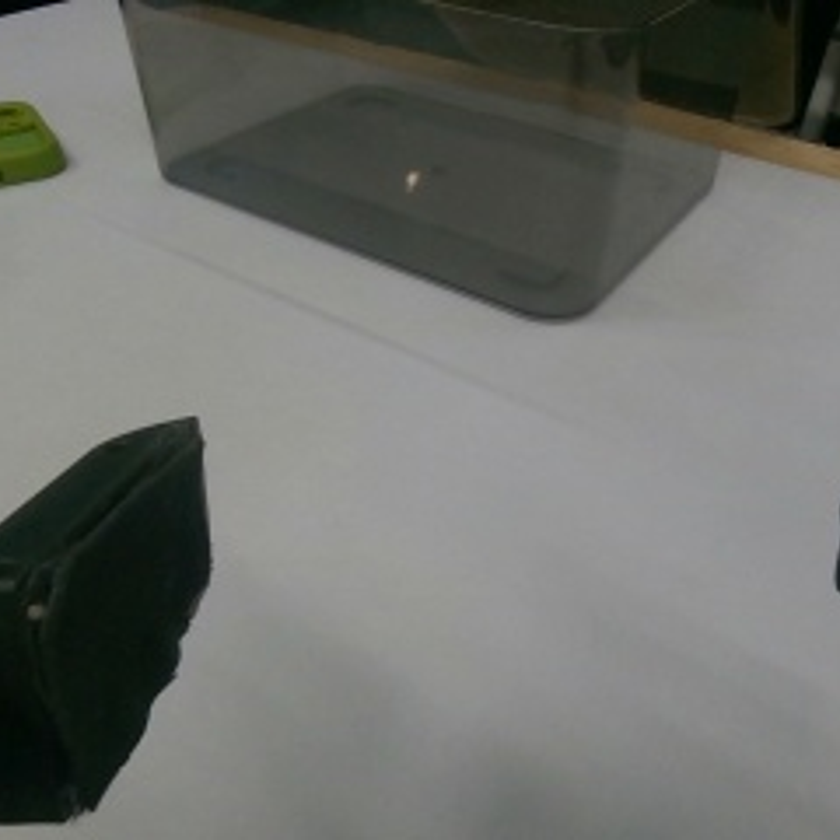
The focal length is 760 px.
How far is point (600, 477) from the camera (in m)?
0.218
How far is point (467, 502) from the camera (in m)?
0.210
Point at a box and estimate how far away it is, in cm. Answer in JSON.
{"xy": [407, 127], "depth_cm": 25.8}
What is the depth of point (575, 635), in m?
0.180
